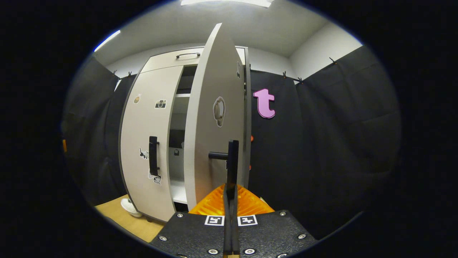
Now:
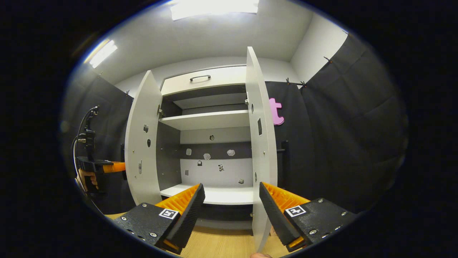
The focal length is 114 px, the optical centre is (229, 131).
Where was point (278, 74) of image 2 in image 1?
[275, 67]
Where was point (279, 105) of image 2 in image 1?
[272, 97]
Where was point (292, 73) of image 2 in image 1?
[289, 68]
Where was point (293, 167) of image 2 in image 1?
[277, 166]
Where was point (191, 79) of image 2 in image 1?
[178, 56]
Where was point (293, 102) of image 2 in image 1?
[286, 96]
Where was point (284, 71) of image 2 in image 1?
[281, 66]
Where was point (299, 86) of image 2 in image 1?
[295, 82]
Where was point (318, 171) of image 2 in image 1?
[303, 174]
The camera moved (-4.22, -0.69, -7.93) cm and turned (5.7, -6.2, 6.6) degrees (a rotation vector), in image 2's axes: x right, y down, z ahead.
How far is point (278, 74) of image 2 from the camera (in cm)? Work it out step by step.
In image 1: (275, 67)
Lens distortion: too large to triangulate
Depth by eye ~ 152.8 cm
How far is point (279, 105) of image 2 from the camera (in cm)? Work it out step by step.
In image 1: (272, 97)
Lens distortion: too large to triangulate
Depth by eye ~ 92.4 cm
